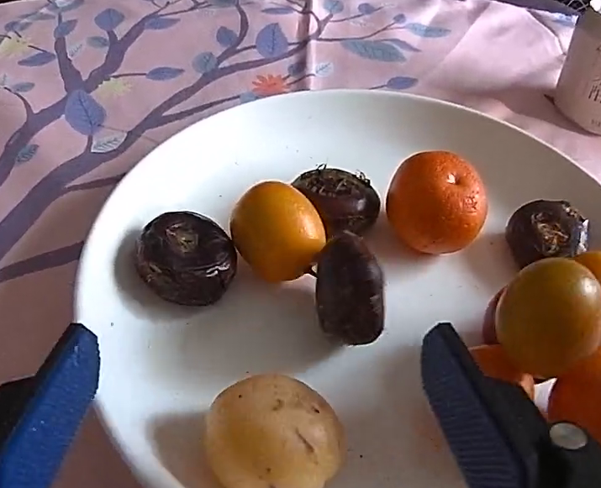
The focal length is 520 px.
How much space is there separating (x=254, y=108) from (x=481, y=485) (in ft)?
0.725

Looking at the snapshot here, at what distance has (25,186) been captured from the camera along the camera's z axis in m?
0.251

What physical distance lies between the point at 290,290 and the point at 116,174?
0.120 m

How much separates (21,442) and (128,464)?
0.069m

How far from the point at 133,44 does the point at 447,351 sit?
0.353 m

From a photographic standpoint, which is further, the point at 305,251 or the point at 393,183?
the point at 393,183

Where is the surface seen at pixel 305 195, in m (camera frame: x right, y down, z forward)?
(0.002, -0.021, 0.226)

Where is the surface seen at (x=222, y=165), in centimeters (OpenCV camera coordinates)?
(-3.8, -3.8, 24.7)

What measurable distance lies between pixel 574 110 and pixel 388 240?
0.702ft

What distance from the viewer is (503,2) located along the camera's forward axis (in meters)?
0.528

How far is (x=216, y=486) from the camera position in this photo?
0.470 feet

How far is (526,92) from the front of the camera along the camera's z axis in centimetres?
36.9

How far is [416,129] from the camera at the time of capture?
282mm

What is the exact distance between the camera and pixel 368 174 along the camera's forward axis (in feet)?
0.894

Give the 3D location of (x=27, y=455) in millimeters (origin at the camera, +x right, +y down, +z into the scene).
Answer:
(-43, 36, 71)

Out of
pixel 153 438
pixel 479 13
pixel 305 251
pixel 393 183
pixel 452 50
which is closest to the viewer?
pixel 153 438

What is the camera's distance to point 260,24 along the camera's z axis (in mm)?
387

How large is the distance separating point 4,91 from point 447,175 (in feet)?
0.977

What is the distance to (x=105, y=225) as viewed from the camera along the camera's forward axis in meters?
0.195

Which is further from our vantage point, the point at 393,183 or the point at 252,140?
the point at 252,140

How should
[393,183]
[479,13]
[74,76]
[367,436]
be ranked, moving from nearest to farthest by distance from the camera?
[367,436] < [393,183] < [74,76] < [479,13]

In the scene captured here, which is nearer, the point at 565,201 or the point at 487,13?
the point at 565,201

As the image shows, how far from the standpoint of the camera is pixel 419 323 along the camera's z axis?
21.3 cm
